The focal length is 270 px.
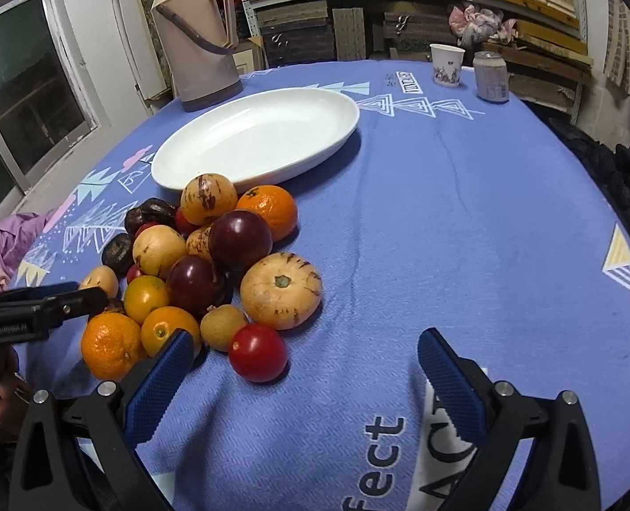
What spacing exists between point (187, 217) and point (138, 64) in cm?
170.7

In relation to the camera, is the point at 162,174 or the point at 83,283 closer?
the point at 83,283

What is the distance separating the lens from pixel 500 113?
0.322 metres

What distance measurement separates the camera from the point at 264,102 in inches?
14.54

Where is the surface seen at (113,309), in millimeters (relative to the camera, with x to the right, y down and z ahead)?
(-149, 40, 159)

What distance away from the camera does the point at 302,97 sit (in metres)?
0.352

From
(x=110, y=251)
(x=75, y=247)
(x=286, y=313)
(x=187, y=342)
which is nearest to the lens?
(x=187, y=342)

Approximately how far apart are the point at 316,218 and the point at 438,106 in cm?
30.4

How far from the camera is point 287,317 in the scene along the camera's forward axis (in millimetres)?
138

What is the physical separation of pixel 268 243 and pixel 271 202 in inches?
1.48

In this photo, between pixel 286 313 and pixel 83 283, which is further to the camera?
pixel 83 283

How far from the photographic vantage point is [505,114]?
317 millimetres

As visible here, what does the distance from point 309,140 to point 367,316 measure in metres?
0.220

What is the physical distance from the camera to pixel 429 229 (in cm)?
19.0

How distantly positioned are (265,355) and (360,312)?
2.46 inches

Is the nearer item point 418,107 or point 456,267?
point 456,267

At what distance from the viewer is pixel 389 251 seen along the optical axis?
0.184 m

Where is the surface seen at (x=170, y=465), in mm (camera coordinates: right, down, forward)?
(-79, 118, 102)

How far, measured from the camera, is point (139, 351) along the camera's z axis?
12.9 cm

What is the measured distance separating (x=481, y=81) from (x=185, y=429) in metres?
0.592

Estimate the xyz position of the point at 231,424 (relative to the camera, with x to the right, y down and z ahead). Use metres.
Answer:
(-0.044, 0.091, 0.120)

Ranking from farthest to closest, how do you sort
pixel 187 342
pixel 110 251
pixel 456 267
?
pixel 110 251 > pixel 456 267 > pixel 187 342

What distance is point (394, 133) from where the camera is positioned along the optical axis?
11.58 inches
